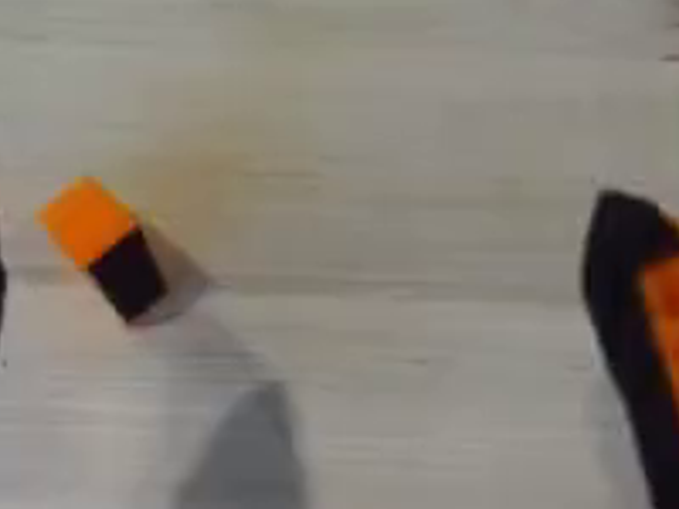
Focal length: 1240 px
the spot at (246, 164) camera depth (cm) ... 43.6
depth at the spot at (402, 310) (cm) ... 42.4
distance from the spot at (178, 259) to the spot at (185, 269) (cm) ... 0.4
